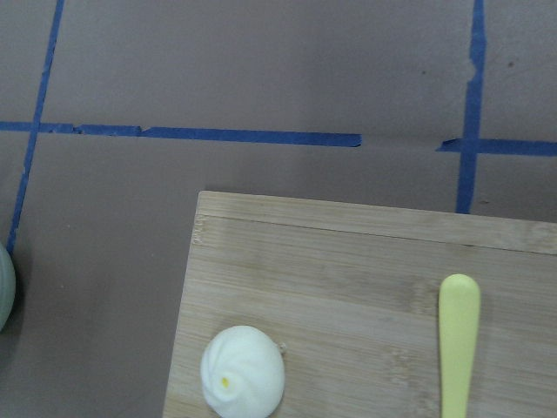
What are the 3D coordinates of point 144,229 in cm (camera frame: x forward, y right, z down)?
(34.2, -11.4, 1.8)

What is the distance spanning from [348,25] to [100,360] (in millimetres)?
338

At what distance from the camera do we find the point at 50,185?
382 millimetres

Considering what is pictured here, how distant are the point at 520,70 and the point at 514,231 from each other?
110mm

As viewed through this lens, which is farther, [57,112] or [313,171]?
[57,112]

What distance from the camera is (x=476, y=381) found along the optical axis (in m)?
0.23

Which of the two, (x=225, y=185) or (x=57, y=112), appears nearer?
(x=225, y=185)

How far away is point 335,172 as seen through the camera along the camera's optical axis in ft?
0.97

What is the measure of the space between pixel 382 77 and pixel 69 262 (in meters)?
0.31

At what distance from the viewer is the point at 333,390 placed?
0.26m

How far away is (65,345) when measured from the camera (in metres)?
0.35

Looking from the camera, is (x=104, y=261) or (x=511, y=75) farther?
(x=104, y=261)

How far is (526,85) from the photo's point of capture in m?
0.26

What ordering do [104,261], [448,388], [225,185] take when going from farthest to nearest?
[104,261] → [225,185] → [448,388]

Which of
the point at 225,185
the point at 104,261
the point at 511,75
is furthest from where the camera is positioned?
the point at 104,261

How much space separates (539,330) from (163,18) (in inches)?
14.86

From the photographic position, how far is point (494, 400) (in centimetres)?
22.8

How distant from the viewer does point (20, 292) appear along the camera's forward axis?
1.235 ft

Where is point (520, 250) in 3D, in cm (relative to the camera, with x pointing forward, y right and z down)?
(23.6, 14.2, 2.5)

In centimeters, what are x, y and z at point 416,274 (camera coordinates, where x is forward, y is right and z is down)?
(25.2, 8.6, 4.2)

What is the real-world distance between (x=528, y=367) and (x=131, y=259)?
0.963ft

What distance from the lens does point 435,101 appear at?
0.28m

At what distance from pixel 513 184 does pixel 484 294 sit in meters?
0.07
